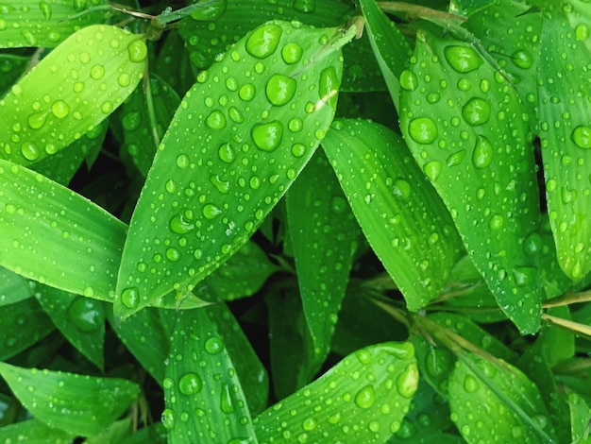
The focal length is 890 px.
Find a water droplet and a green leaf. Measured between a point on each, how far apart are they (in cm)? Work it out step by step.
Water droplet: at (263, 41), depth ~ 20.2 cm
Green leaf: at (477, 163), depth ~ 20.9 cm
Gap in the image plane ~ 5.7 cm
Depth gap = 20.9 - 20.2 = 0.7 cm
Straight-line distance = sqrt(gap in the image plane**2 + depth gap**2) = sqrt(5.7**2 + 0.7**2) = 5.7 cm
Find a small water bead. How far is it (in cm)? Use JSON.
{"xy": [463, 59], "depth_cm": 21.2}
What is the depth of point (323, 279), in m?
0.25
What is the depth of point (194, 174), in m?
0.20
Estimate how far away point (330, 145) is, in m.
0.21
